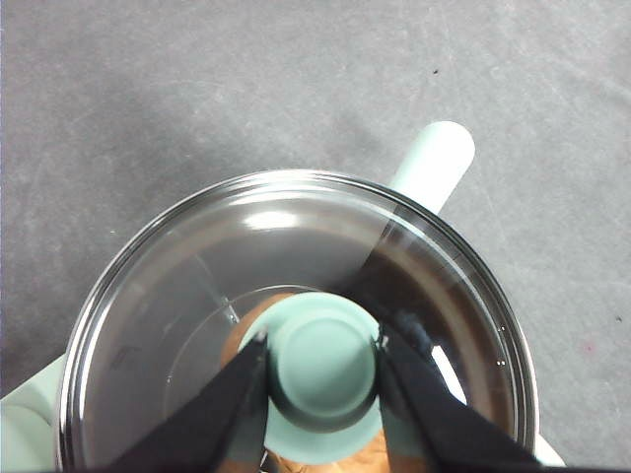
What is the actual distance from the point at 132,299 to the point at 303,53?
306 millimetres

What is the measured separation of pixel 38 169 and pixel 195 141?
0.11m

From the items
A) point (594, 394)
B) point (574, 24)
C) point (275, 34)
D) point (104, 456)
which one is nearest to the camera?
point (104, 456)

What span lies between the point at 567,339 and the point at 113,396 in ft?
1.00

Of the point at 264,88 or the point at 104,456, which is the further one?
the point at 264,88

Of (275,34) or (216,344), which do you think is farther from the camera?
(275,34)

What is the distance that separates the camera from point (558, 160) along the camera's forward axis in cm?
38.5

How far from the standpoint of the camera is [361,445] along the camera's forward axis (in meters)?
0.12

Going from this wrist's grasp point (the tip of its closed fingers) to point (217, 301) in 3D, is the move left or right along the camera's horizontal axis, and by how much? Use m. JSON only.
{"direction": "left", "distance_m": 0.043}

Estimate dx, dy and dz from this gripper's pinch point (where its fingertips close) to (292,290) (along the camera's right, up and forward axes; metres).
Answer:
(-0.014, 0.007, 0.069)

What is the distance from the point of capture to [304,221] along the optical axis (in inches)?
7.19

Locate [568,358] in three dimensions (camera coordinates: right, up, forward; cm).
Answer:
(17.5, -8.7, 32.2)

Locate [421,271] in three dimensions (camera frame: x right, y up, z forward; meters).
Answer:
(0.040, -0.014, 0.181)

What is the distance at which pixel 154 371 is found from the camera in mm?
162

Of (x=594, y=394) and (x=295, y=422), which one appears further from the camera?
(x=594, y=394)

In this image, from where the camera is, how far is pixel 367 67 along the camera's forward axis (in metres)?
0.40

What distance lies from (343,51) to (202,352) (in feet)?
1.04

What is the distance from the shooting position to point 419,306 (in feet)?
0.60

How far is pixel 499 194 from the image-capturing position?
1.200 feet

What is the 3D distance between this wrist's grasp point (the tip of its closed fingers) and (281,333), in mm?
18

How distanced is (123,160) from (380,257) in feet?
0.78

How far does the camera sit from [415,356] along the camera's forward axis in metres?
0.10

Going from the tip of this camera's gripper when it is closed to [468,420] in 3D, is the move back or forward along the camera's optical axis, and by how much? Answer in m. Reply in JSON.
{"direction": "back", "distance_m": 0.046}

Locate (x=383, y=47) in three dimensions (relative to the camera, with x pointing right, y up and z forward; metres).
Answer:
(0.055, 0.172, 0.409)

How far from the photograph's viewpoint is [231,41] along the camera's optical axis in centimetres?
39.1

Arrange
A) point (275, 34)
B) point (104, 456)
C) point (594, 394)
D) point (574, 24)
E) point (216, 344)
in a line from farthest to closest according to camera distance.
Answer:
point (574, 24) > point (275, 34) > point (594, 394) > point (216, 344) > point (104, 456)

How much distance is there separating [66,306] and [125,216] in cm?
7.2
